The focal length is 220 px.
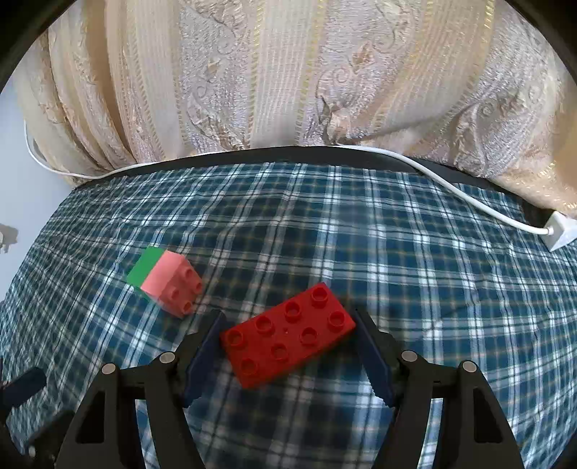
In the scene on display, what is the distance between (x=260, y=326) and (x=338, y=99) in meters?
0.229

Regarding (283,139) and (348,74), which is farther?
(283,139)

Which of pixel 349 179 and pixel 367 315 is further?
pixel 349 179

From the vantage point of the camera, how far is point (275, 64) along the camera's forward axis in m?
0.173

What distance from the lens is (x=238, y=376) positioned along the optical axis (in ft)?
0.295

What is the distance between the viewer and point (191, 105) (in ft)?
0.721

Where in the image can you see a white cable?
(451, 188)

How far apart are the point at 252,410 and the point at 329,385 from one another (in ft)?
0.137

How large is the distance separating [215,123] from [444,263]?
30.4cm

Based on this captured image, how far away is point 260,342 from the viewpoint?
0.099 metres

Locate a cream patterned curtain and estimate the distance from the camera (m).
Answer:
(289, 72), 0.178 m

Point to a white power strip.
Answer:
(559, 231)

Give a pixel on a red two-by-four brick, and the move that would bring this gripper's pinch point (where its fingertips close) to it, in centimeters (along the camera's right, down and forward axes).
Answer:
(289, 334), offset (-0.1, 0.2, -2.8)

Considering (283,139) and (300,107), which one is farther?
(283,139)

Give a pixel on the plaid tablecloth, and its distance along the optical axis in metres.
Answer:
(397, 271), 0.139 metres

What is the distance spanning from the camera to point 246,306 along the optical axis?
0.439ft

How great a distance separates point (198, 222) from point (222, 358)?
0.408 ft

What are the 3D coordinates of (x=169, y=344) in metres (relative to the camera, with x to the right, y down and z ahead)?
(-0.077, 0.058, 0.119)

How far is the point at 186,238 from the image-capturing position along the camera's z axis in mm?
178

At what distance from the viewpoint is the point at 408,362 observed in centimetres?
6.8

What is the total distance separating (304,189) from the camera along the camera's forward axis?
20.5 cm

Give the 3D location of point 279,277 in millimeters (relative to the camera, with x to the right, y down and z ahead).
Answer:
(-7, 16, 145)
